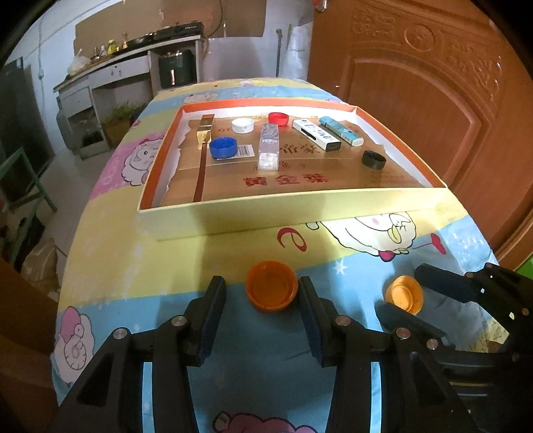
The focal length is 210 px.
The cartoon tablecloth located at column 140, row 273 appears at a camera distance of 0.125 m.
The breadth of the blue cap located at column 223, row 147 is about 0.030 m.
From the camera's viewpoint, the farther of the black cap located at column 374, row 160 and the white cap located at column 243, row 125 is the white cap.
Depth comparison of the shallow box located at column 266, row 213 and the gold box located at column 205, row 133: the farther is the gold box.
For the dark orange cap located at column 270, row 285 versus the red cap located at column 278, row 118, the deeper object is the red cap.
